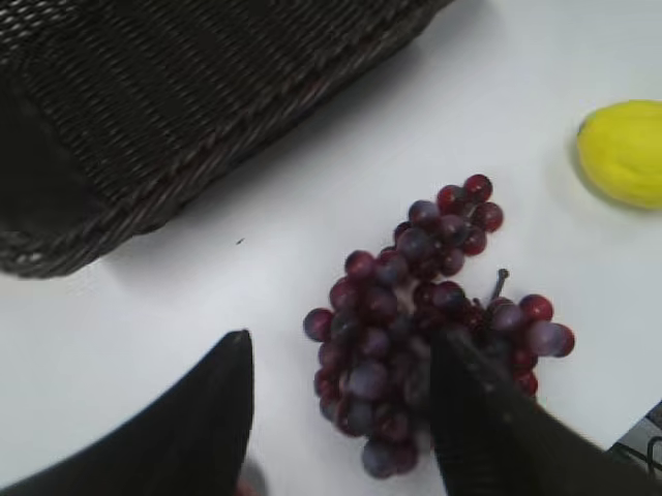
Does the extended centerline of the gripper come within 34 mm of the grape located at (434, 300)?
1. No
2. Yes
1
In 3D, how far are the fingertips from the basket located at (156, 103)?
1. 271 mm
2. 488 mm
1
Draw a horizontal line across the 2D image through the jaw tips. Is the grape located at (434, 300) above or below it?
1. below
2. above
2
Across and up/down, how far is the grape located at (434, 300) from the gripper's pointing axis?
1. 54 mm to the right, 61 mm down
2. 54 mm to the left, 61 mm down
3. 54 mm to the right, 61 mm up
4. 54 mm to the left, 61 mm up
1
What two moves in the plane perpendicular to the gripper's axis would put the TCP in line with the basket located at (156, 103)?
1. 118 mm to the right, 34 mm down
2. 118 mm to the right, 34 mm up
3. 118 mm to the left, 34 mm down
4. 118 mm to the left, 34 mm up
4
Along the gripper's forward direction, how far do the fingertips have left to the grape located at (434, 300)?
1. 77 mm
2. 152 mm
2
